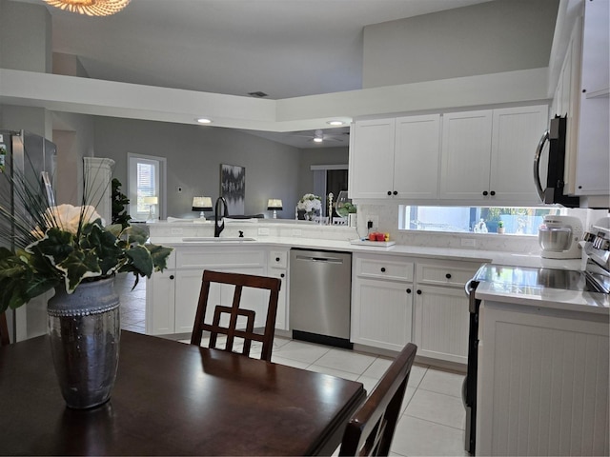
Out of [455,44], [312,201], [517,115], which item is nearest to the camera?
[517,115]

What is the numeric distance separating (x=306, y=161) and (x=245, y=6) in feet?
26.5

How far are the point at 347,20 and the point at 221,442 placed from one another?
392cm

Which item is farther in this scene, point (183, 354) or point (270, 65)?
point (270, 65)

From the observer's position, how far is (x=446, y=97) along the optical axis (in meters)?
3.31

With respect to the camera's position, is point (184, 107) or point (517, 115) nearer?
point (517, 115)

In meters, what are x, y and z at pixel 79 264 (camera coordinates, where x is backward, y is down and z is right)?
(-0.91, 0.08, -0.51)

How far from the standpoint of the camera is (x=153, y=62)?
16.7ft

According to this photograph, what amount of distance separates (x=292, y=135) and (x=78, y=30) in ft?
18.7

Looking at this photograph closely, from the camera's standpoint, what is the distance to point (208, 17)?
12.6 ft

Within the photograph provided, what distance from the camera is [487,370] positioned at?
1.74m

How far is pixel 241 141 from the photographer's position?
9398 mm

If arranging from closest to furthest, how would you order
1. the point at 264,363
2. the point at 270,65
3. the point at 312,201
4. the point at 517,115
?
the point at 264,363, the point at 517,115, the point at 270,65, the point at 312,201

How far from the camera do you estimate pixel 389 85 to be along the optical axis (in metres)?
3.92

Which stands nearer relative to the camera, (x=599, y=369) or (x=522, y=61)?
(x=599, y=369)

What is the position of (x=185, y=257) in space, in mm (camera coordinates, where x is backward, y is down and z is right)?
(-3639, 266, -1093)

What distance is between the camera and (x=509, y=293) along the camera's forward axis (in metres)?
1.71

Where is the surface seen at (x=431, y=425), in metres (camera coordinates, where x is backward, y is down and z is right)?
(-2.35, 1.16, 0.75)

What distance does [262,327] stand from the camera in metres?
3.91

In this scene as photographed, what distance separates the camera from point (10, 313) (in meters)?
3.24

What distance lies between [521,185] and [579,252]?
25.3 inches

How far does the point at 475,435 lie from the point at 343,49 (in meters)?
4.04

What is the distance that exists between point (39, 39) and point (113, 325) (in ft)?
13.3
